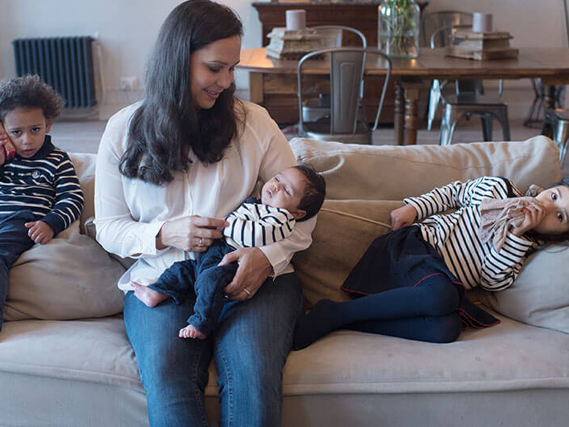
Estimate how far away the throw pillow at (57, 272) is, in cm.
179.9
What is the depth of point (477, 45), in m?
3.740
